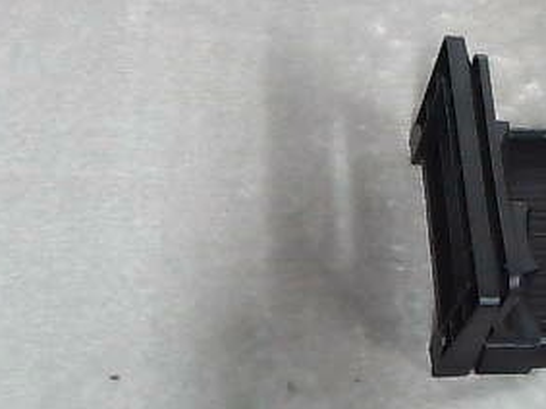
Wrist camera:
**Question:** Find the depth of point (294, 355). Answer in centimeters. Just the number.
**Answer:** 37.1

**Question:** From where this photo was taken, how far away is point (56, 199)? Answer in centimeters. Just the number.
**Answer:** 40.6

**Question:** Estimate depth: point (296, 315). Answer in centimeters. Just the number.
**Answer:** 38.1

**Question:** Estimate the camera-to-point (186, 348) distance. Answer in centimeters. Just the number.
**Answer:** 37.2

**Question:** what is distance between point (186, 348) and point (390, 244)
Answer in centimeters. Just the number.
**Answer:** 10.4

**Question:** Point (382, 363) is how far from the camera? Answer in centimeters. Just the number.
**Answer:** 37.1

